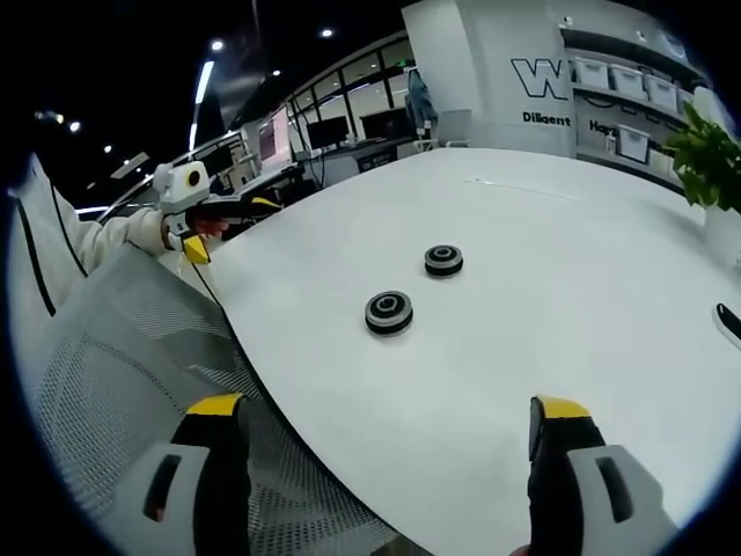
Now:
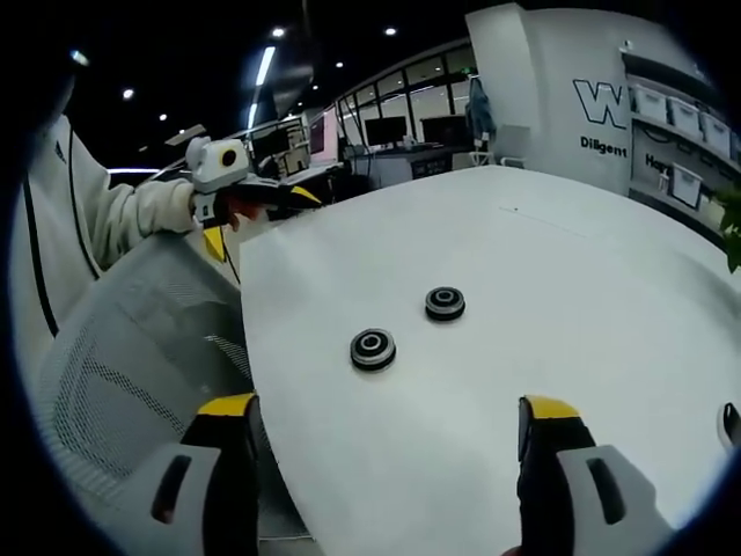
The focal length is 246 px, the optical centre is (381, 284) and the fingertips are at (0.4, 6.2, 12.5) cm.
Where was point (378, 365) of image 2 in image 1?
[398, 326]
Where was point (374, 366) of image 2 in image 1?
[394, 327]
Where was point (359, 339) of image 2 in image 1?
[374, 302]
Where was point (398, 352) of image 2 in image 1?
[414, 312]
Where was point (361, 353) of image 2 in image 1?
[378, 316]
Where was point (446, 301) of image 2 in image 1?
[445, 257]
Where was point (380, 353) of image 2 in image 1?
[398, 314]
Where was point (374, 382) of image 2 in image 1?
[395, 346]
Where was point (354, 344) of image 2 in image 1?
[369, 308]
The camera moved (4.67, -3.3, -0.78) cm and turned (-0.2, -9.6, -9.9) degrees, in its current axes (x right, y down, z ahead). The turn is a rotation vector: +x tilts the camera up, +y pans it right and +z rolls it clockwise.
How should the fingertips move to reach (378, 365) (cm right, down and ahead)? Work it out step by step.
In image 1: (398, 326)
Lens distortion: small
Without the rotation = (398, 326) rotated by (0.2, 9.6, 9.9) degrees = (432, 332)
Disparity in x = 432 - 378 = 54 px
Pixels from centre = 432 - 381 = 51 px
Depth = (focal length × move right - pixels from centre × move ahead) / disparity = (246 × 4.67 - 51 × (-0.78)) / 54 = (1148.82 - (-39.78)) / 54 = 1188.6 / 54 = 22.0 cm
Right of the camera ≈ -0.3 cm
Down from the camera ≈ 7.6 cm
From the fingertips = (right, down, depth) - fingertips = (-0.3, 7.6, 22.0) - (0.4, 6.2, 12.5) = (-0.7, 1.4, 9.5) cm
Is that point where the fingertips would close? no
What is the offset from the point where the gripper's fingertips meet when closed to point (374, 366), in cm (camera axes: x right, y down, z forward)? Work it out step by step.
In image 1: (394, 327)
Lens distortion: small
Without the rotation = (394, 327) rotated by (0.2, 9.6, 9.9) degrees = (428, 332)
Disparity in x = 428 - 374 = 54 px
Pixels from centre = 428 - 381 = 47 px
Depth = (focal length × move right - pixels from centre × move ahead) / disparity = (246 × 4.67 - 47 × (-0.78)) / 54 = (1148.82 - (-36.66)) / 54 = 1185.48 / 54 = 22.0 cm
Right of the camera ≈ -0.6 cm
Down from the camera ≈ 7.6 cm
From the fingertips = (right, down, depth) - fingertips = (-0.6, 7.6, 22.0) - (0.4, 6.2, 12.5) = (-1.0, 1.4, 9.5) cm
Is that point where the fingertips would close? no
